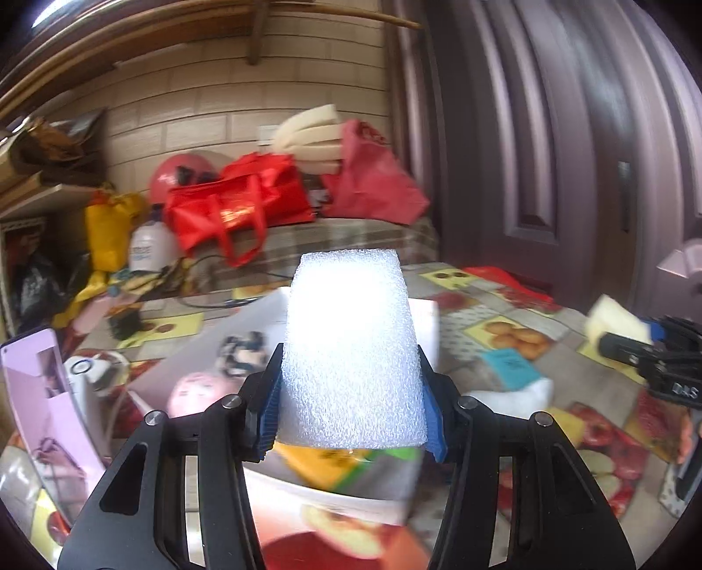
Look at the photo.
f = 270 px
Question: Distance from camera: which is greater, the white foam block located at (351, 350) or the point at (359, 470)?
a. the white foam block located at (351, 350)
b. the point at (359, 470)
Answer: b

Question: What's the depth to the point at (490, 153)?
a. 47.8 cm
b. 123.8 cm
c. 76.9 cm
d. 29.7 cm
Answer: c

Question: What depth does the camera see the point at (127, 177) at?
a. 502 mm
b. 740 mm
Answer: b

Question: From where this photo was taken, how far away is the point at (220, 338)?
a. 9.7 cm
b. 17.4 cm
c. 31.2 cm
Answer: c

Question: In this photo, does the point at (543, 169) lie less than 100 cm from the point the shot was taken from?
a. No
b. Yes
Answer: b

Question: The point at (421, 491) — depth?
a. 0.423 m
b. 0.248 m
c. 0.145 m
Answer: c

